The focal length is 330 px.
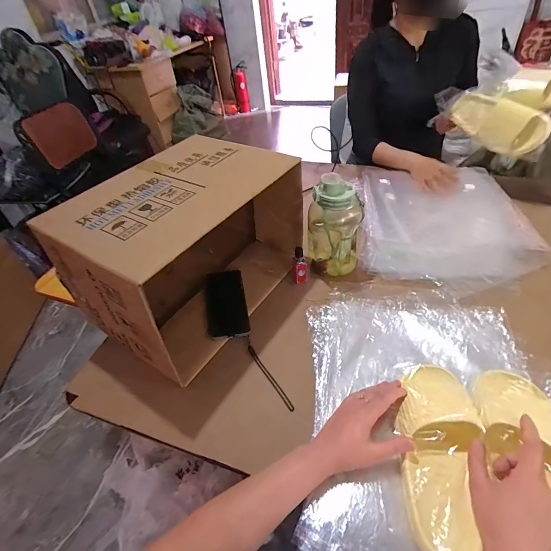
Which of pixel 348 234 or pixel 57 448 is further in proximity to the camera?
pixel 57 448

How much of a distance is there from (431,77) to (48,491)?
1.831m

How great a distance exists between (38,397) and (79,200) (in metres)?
1.218

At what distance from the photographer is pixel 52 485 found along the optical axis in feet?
3.743

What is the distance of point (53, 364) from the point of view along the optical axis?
153.9 cm

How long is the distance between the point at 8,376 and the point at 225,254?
4.755ft

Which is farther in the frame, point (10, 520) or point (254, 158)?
point (10, 520)

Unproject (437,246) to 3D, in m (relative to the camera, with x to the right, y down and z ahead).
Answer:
(0.364, -0.064, 0.749)

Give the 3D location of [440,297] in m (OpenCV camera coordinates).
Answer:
(0.322, 0.043, 0.647)

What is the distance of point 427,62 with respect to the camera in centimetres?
99.2

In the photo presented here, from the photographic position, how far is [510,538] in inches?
14.08

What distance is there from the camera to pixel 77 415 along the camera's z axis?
52.79 inches

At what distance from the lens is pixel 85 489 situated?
3.672ft

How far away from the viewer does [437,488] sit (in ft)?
1.322

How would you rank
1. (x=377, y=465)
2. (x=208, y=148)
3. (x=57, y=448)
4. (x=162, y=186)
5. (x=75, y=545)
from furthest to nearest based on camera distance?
(x=57, y=448), (x=75, y=545), (x=208, y=148), (x=162, y=186), (x=377, y=465)

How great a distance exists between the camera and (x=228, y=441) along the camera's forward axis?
55.8cm

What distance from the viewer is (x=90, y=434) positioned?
1.252 m

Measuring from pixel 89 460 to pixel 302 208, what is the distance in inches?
47.02

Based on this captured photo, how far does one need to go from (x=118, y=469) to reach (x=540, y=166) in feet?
5.559

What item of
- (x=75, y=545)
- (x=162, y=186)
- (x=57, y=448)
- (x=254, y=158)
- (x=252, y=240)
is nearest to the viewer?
(x=162, y=186)

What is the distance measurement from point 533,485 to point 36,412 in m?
1.605

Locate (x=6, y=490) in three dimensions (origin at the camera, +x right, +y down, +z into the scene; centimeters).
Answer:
(-90.9, 72.5, 112.2)

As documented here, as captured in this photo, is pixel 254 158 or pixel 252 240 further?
pixel 252 240
